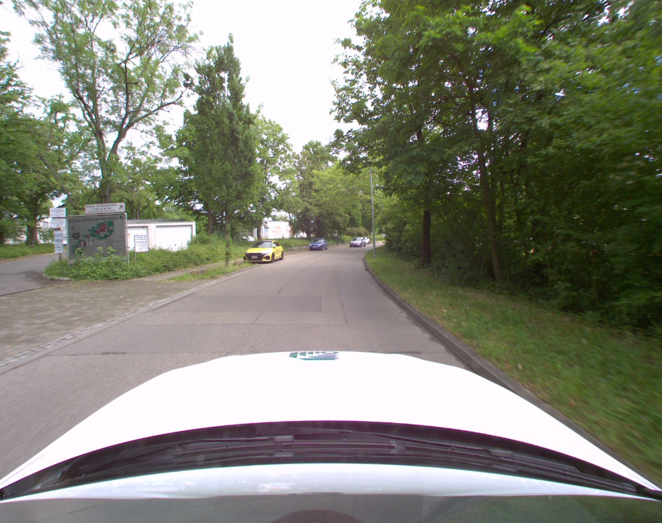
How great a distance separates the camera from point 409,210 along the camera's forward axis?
1364 cm

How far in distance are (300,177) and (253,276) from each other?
35963 mm

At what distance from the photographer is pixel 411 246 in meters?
17.6

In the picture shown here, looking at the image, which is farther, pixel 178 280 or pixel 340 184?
pixel 340 184

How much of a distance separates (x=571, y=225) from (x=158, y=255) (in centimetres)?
1588

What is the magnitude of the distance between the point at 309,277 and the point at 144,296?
231 inches

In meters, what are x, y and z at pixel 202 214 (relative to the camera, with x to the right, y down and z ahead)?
(-14.22, -5.10, 32.12)

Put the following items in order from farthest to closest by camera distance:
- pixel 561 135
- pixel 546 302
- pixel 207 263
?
pixel 207 263 → pixel 546 302 → pixel 561 135

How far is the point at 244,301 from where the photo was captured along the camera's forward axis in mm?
7530

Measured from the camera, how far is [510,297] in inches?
275

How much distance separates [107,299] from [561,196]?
10.4m

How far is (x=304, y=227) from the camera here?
4448cm

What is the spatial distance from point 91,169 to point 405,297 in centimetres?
1561

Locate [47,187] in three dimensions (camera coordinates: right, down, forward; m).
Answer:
(-25.74, -6.62, 25.25)

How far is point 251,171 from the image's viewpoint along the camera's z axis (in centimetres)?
1426

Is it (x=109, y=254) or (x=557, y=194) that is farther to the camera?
(x=109, y=254)

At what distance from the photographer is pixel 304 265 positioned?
1734cm

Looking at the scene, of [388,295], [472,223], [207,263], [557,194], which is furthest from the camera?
[207,263]

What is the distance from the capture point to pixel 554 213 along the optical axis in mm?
6677

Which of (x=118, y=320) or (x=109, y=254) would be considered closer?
(x=118, y=320)

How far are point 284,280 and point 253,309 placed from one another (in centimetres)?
460

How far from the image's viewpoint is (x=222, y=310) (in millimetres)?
6570

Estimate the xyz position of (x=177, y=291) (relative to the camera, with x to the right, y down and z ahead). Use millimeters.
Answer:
(-4683, 881, 9006)
